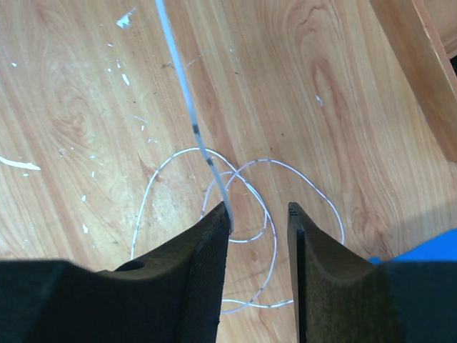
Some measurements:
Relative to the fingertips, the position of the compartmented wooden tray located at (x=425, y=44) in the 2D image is higher.
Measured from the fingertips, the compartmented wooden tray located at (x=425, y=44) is 16.6cm away.
